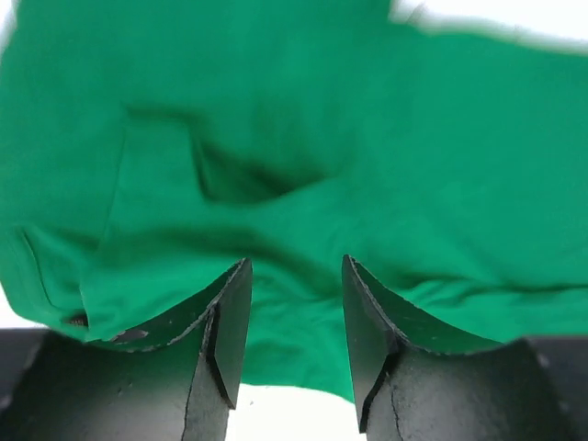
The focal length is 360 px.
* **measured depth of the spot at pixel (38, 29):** 178 mm.
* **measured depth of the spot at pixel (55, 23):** 179 mm.
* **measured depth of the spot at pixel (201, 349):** 73 mm.
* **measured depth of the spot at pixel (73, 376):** 38 mm.
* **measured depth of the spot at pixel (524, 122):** 220 mm.
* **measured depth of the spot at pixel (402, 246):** 236 mm.
